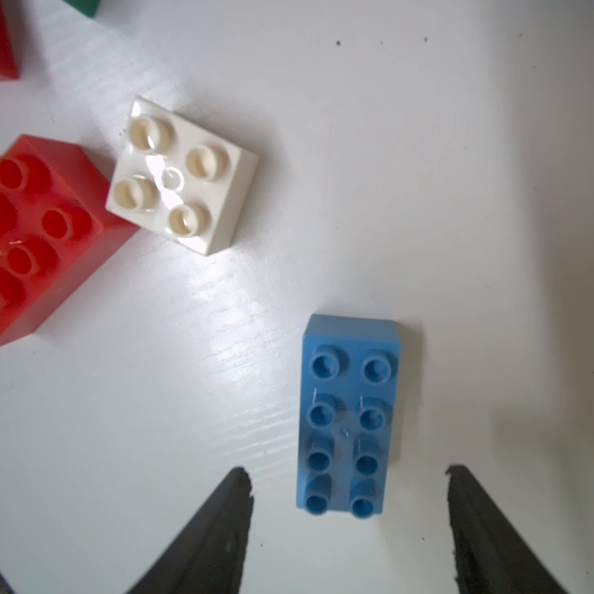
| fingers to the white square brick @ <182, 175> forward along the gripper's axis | 1.5 inches |
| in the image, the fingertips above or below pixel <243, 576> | Above |
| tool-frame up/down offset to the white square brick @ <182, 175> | Up by 2.9 inches |
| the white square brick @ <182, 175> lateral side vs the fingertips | Left |
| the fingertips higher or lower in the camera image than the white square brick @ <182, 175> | Lower |
